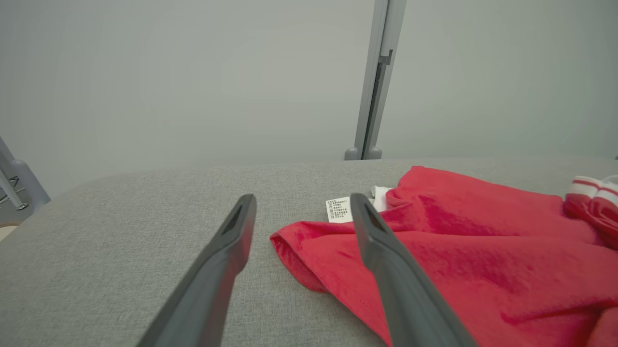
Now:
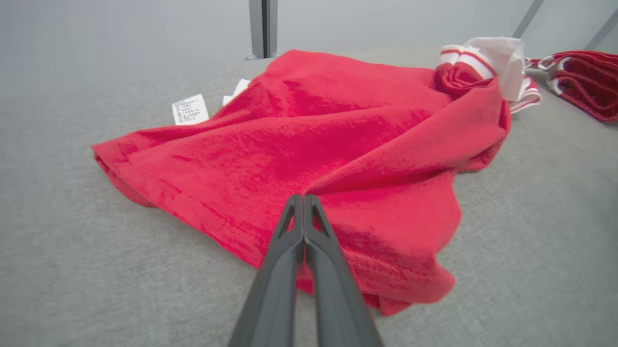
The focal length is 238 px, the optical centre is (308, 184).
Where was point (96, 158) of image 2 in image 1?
[274, 239]
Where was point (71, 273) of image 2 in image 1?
[255, 336]
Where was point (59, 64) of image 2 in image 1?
[210, 141]
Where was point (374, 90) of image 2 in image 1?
[505, 214]
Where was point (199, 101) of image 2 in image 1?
[347, 202]
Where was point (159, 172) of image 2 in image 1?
[325, 262]
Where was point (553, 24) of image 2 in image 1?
out of view
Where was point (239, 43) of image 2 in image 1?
[343, 137]
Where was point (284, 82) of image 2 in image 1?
[419, 196]
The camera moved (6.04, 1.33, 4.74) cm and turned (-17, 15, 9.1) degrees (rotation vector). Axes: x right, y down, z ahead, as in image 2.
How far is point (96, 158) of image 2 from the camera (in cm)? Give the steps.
Same point in image 1: (274, 239)
Lens distortion: too large to triangulate
Depth ≈ 16.0 cm
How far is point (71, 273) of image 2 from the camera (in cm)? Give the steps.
Same point in image 1: (255, 336)
Lens distortion: too large to triangulate
Depth ≈ 12.0 cm
